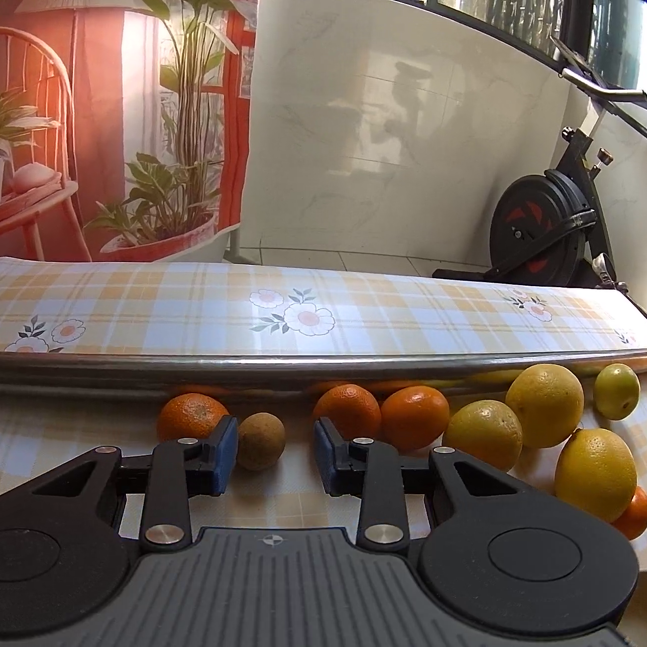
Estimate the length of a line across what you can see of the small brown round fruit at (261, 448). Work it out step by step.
Actual size ≈ 3.0 cm
Opposite edges: (260, 471), (263, 412)
Size in the image = √((263 - 260)² + (471 - 412)²) = 59 px
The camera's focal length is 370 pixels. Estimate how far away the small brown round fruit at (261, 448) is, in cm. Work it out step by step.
Distance = focal length × actual size / size in the image = 370 × 3.0 / 59 = 18.8 cm
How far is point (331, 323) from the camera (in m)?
0.281
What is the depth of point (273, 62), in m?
0.919
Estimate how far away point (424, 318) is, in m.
0.301
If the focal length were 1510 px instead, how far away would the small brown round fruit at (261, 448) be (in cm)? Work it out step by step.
Distance = focal length × actual size / size in the image = 1510 × 3.0 / 59 = 76.8 cm
